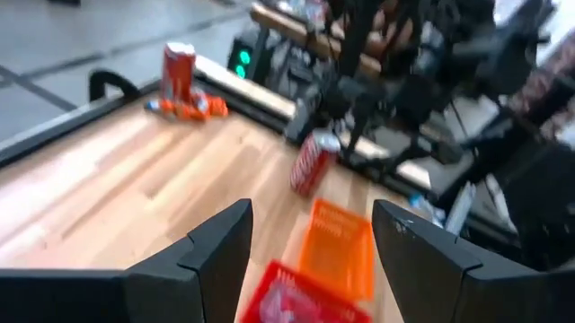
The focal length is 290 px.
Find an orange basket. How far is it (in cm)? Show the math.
Location: (336, 257)
Edge pixels: (303, 241), (373, 259)
Span in pixels = √((373 - 303)² + (259 - 241)²) = 72 px
True span ≈ 11.7 cm
Depth = focal length × true span / span in pixels = 290 × 11.7 / 72 = 47.1 cm
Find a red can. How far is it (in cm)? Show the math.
Location: (320, 149)
Edge pixels: (295, 189), (331, 133)
Span in pixels = √((331 - 295)² + (189 - 133)²) = 67 px
True span ≈ 13.2 cm
Depth = focal length × true span / span in pixels = 290 × 13.2 / 67 = 57.1 cm
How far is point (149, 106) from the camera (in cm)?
60.9
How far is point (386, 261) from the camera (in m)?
0.094
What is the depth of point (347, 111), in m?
0.634
